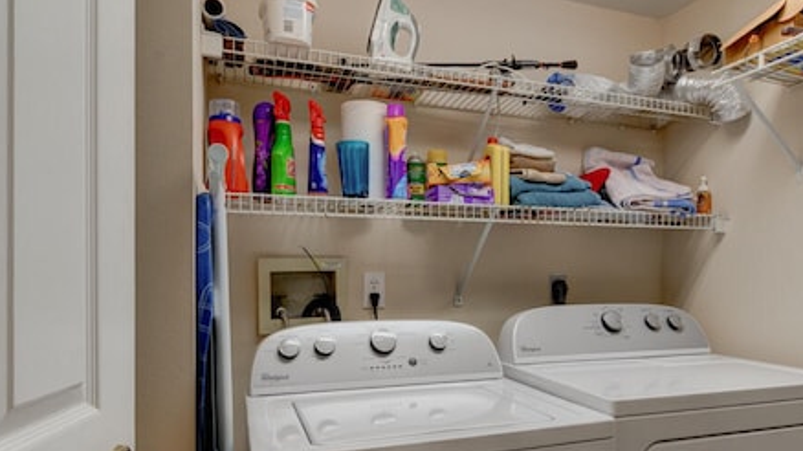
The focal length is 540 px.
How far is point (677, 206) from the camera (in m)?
1.957
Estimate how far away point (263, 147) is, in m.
1.571
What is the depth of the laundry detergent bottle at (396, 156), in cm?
165.7
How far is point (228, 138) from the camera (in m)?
1.493
